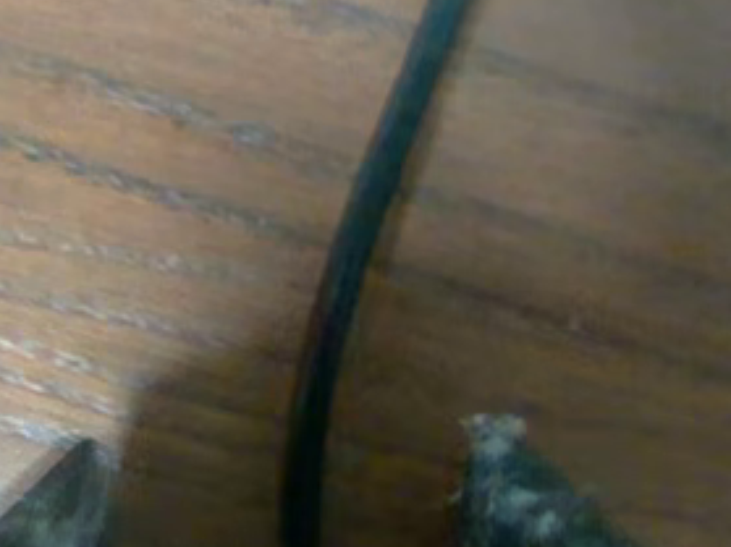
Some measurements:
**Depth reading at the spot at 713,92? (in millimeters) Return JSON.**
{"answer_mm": 112}

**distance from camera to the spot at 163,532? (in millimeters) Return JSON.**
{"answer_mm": 102}

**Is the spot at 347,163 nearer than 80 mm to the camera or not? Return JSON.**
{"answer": false}

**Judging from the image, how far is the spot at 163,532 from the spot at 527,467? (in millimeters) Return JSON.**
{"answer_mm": 43}

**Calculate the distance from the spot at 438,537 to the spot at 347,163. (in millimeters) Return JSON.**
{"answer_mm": 46}

